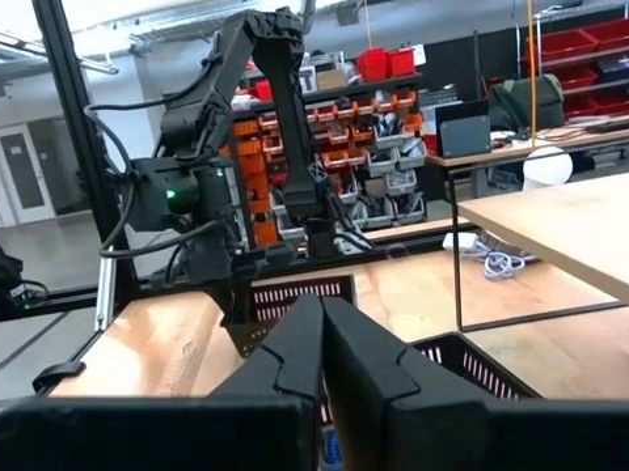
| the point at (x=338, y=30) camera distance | 411 cm |
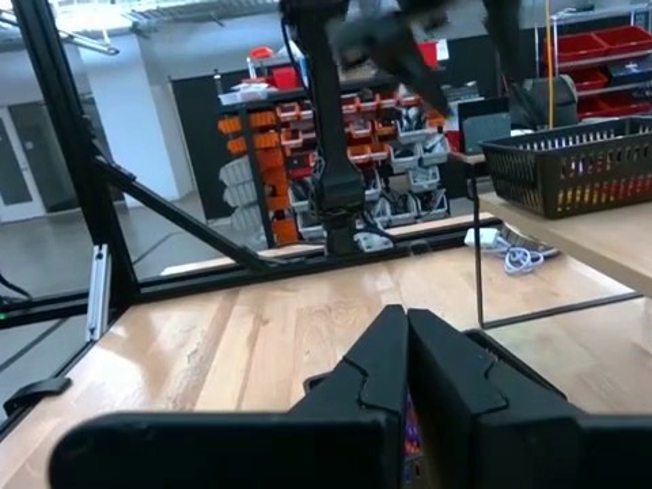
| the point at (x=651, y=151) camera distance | 29 cm |
